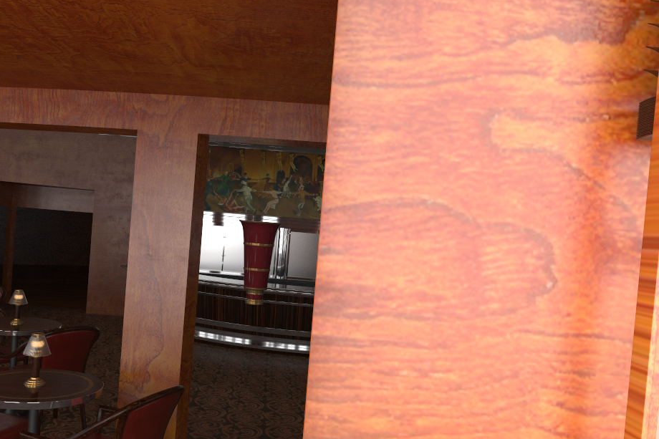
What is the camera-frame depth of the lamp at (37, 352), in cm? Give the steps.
Edges: (36, 332), (36, 388)
True size across the line of sight ≈ 27.5 cm
Apparent size = 388 - 332 = 56 px
Focal length ≈ 640 px
Distance from the camera = focal length * true size / apparent size = 640 * 27.5 / 56 = 314.3 cm
